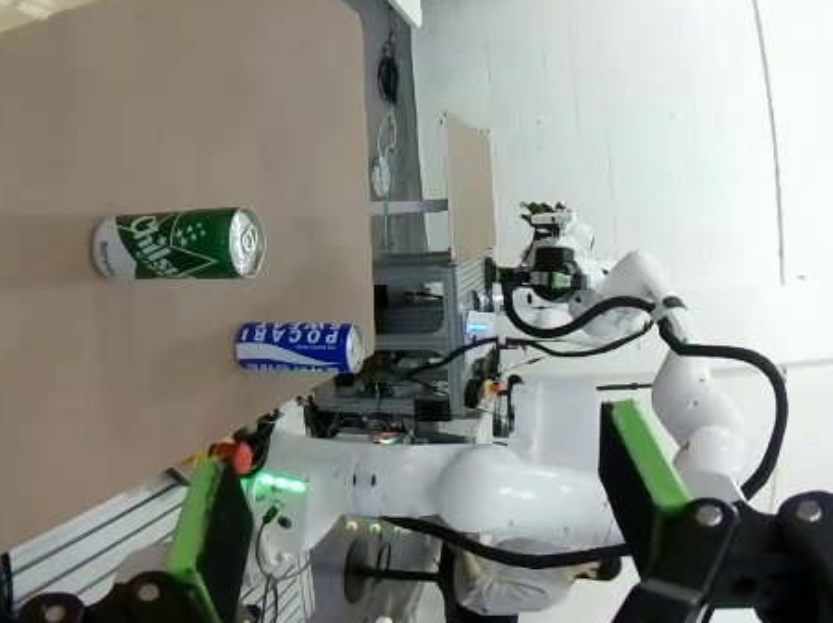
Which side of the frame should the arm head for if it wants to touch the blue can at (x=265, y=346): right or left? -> left
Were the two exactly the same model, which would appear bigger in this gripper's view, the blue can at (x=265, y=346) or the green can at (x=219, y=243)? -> the green can
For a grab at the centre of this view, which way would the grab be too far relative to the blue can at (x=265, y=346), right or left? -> right
